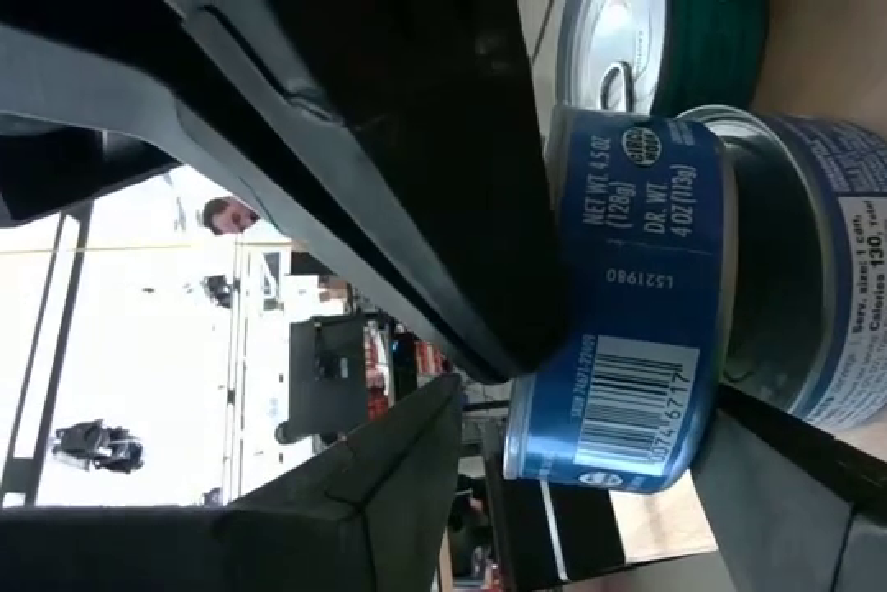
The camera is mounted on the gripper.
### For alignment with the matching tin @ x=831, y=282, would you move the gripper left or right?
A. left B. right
B

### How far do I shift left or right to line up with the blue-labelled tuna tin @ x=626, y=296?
6 mm right

